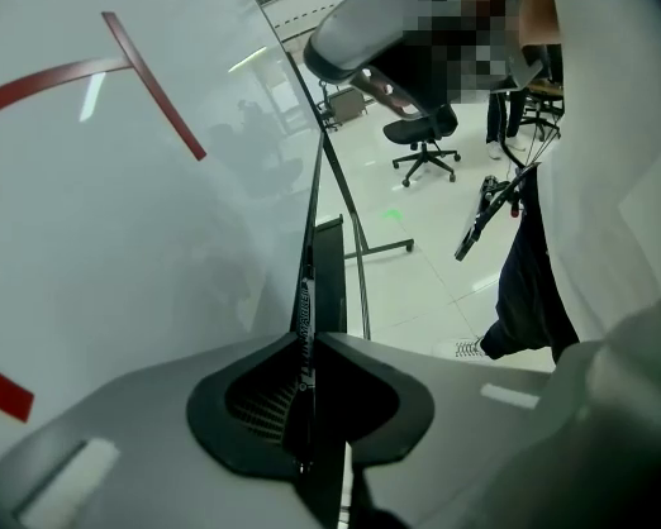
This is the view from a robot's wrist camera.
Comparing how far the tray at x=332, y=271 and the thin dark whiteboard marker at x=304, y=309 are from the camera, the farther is the tray.
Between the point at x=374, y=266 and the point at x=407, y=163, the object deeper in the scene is the point at x=407, y=163.
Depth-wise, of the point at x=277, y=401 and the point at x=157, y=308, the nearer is the point at x=157, y=308.
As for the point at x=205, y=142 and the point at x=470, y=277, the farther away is the point at x=470, y=277.
